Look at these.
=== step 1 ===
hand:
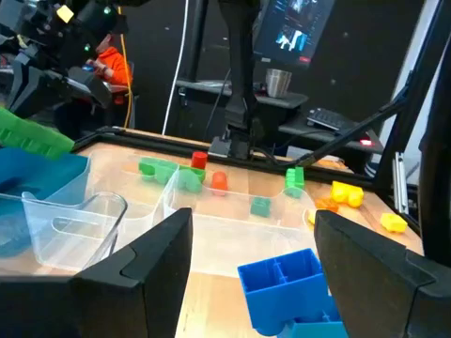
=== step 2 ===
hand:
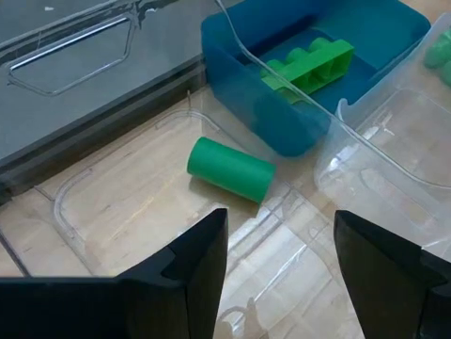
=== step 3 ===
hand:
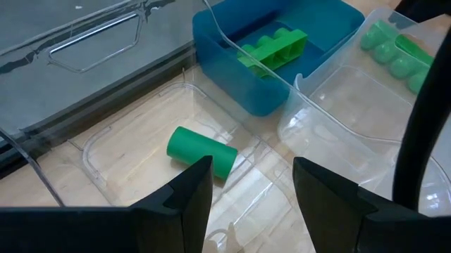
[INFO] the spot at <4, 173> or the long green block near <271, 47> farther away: the long green block near <271, 47>
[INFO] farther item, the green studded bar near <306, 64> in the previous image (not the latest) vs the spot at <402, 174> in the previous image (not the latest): the green studded bar near <306, 64> in the previous image (not the latest)
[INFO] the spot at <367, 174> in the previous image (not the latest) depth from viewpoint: 0.6 feet
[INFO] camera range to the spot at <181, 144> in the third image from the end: 2.7 feet
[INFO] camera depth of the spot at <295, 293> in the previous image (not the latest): 0.7 feet
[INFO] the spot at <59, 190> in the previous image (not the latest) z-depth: 0.8 feet
